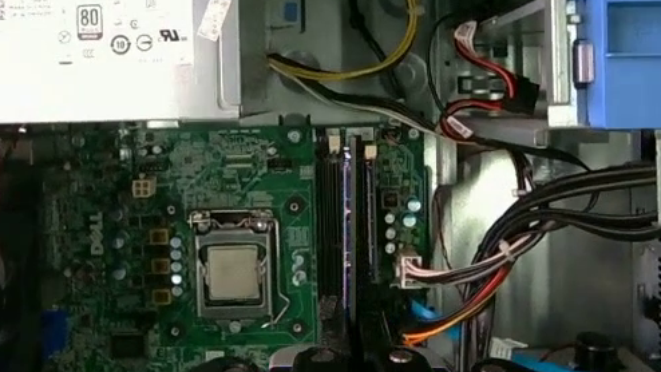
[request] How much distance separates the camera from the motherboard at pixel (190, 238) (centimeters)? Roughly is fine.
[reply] It's about 32 centimeters away.
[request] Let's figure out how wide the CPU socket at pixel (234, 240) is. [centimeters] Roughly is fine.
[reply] I'd say 5 centimeters.
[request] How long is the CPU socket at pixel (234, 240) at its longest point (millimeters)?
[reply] 66 millimeters, roughly.
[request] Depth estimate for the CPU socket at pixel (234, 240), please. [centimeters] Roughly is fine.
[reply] I'd estimate 32 centimeters.
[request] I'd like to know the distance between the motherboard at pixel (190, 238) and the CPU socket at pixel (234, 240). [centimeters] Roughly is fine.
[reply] Somewhere around 3 centimeters.
